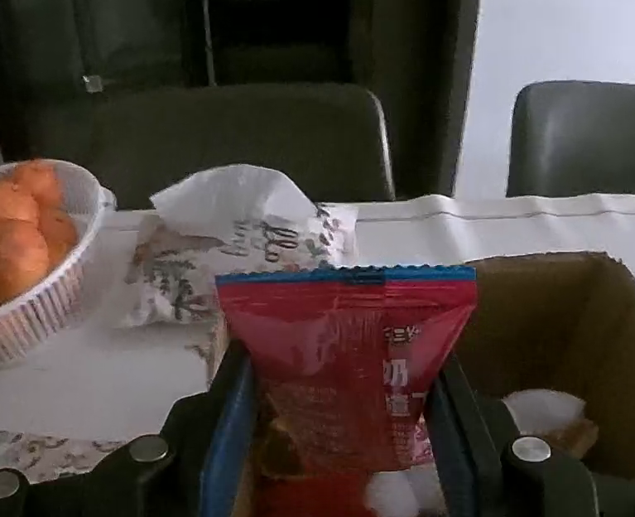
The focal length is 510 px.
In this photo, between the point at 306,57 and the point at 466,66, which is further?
the point at 306,57

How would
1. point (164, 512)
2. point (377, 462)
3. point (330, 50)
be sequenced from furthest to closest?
point (330, 50) → point (377, 462) → point (164, 512)

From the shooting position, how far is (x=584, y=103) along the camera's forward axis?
60.8 cm

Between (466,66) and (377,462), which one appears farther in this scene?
(466,66)

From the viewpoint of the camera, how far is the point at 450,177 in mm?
1524

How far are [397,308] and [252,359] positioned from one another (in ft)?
0.122

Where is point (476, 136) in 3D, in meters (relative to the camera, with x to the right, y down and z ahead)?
(0.472, -0.360, 1.431)

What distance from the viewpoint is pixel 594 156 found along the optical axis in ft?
2.025

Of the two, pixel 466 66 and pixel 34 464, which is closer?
pixel 34 464

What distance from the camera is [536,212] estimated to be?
55.7cm

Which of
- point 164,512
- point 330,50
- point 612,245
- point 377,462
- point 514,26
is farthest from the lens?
point 330,50

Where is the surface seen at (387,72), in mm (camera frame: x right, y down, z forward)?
(217, -583, 1516)

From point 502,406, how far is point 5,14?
165.2 centimetres

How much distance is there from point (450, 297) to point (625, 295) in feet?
0.720

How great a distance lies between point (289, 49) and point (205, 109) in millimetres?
999

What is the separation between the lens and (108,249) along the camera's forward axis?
51.0 cm

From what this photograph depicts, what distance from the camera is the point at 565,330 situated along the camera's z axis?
0.305m

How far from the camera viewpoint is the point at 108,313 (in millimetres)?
443

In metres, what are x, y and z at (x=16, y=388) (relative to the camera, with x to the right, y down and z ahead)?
(-0.259, 0.115, 0.374)

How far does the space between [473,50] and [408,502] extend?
1.272 meters

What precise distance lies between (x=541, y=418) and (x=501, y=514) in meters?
0.223

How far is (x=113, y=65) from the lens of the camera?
4.404ft

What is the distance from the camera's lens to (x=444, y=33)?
134.8 cm
